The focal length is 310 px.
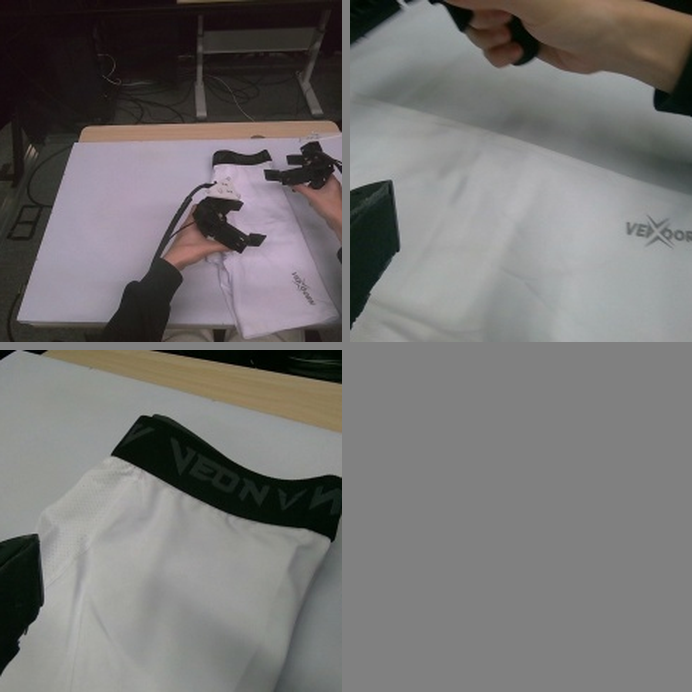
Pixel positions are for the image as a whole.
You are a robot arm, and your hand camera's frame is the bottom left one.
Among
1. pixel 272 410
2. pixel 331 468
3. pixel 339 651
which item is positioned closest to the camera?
pixel 339 651

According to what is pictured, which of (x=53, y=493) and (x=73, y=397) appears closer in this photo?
(x=53, y=493)

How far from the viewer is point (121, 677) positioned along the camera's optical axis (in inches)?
6.27

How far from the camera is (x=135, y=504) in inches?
7.78

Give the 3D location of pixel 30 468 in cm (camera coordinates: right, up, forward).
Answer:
(-13.3, 4.9, 28.9)

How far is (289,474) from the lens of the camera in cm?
22.2

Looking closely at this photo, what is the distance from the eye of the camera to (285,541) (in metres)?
0.166

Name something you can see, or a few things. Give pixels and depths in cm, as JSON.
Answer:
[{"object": "waistband", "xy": [238, 484], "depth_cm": 19.3}, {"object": "white garment", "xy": [174, 600], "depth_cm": 18.0}]

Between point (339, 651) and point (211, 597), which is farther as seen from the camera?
point (211, 597)

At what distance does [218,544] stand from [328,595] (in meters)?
0.064

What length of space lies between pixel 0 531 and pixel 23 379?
294mm

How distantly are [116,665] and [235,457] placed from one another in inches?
6.71

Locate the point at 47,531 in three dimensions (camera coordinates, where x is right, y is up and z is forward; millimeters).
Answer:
(-91, -8, 227)

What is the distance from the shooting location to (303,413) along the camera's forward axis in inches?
11.66

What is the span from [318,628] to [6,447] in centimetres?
32.9

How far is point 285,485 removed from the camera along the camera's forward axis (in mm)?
187

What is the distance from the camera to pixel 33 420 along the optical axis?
35.0 cm

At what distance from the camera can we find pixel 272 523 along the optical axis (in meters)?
0.174
